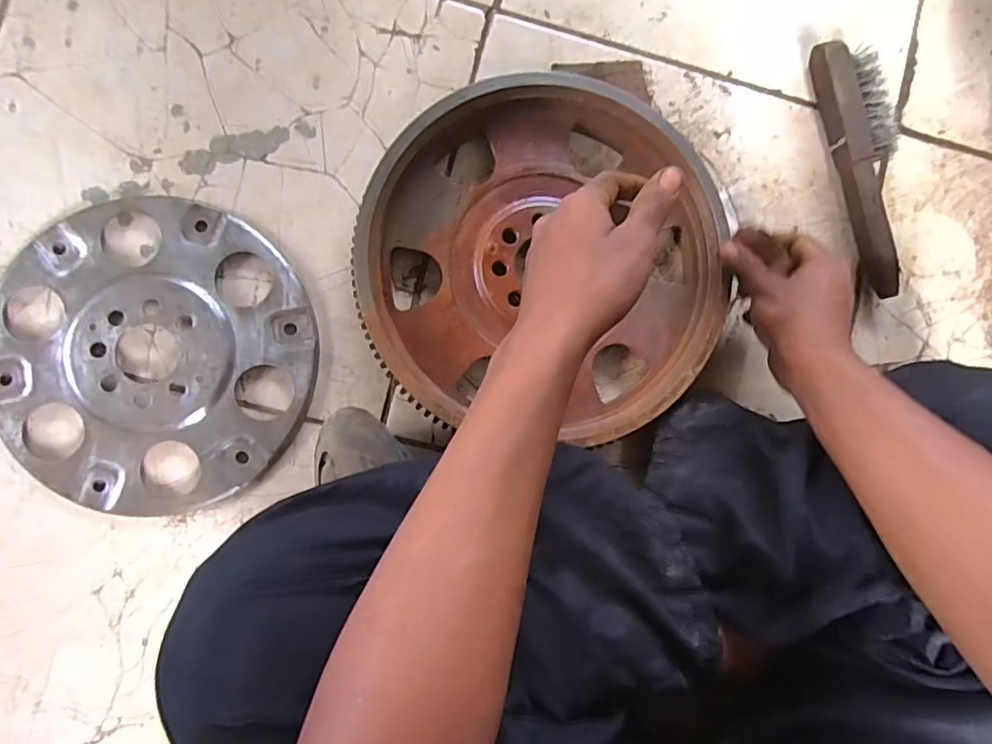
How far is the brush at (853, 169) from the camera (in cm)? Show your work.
Opposite edges: (832, 40), (899, 291)
Actual size across the line of sight ≈ 24.6 cm
Apparent size = √((899 - 832)² + (291 - 40)²) = 260 px
Focal length ≈ 550 px
Depth = focal length × actual size / apparent size = 550 × 24.6 / 260 = 52.0 cm
